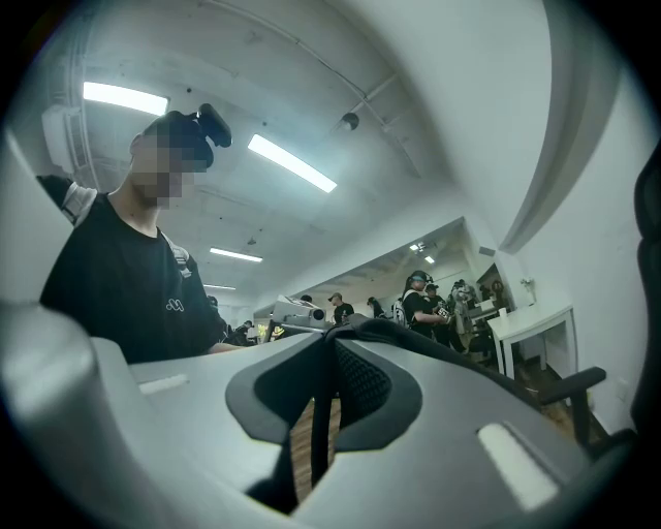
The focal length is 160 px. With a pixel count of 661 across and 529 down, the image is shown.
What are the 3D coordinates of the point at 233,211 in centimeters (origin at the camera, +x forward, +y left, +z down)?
(270.3, 191.6, -97.5)

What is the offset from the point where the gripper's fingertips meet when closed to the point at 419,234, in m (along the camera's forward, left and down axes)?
(2.246, -1.458, -0.496)

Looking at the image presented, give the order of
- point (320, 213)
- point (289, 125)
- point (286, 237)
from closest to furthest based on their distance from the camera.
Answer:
point (289, 125) → point (320, 213) → point (286, 237)

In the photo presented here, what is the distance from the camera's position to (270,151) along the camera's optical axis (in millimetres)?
1521

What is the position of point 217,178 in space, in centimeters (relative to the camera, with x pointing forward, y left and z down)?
(205.5, 187.6, -136.0)

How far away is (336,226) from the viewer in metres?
3.59

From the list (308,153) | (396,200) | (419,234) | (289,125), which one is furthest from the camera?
(396,200)

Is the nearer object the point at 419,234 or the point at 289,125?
the point at 289,125

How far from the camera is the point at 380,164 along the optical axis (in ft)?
7.54

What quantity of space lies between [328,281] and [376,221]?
5.628 feet

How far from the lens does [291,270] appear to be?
4507mm

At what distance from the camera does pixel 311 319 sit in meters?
0.25

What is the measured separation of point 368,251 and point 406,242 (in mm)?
760

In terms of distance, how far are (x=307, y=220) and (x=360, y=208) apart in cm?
117.0

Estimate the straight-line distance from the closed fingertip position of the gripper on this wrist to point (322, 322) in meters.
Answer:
0.15

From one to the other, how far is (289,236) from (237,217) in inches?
49.37

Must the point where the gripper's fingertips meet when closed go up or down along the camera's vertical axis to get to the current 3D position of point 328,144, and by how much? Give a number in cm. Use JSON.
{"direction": "up", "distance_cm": 173.7}

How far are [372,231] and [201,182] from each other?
3229mm

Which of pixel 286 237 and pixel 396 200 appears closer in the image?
pixel 396 200

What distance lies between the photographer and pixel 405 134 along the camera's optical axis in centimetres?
168.8

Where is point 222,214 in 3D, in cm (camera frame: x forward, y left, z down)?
(269.5, 218.3, -93.3)

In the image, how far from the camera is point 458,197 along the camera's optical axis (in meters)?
1.94

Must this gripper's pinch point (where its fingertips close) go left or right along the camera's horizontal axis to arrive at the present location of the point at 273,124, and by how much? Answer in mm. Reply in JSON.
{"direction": "left", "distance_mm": 758}

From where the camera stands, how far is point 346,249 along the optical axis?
3349 millimetres

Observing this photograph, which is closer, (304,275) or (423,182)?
(423,182)

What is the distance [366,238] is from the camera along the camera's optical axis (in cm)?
306.0

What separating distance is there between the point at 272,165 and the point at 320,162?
753 mm
